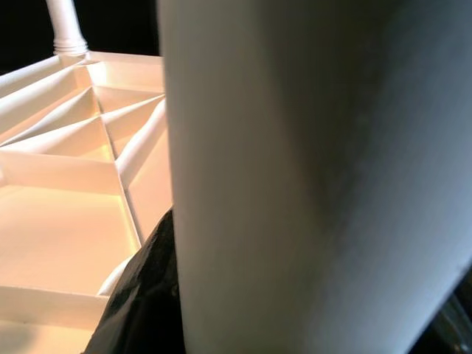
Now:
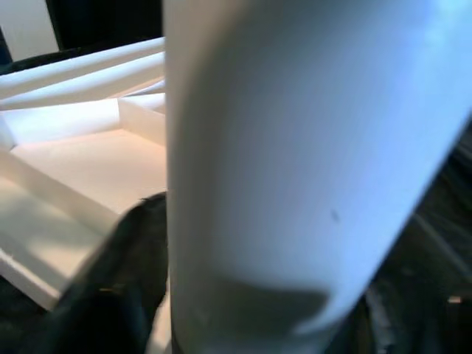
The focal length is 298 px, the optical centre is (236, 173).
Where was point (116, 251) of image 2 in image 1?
on the gripper
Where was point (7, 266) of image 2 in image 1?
out of view
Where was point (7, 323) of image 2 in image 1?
out of view
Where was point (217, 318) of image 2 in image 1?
out of view
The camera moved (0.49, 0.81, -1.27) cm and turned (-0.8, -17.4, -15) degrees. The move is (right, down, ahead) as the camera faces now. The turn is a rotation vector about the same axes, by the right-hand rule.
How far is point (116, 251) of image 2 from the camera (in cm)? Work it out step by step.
In image 1: it moves with the camera, so can't triangulate
Estimated depth: about 6.4 cm
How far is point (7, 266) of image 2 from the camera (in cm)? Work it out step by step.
In image 1: out of view, so can't triangulate
Estimated depth: about 15.1 cm
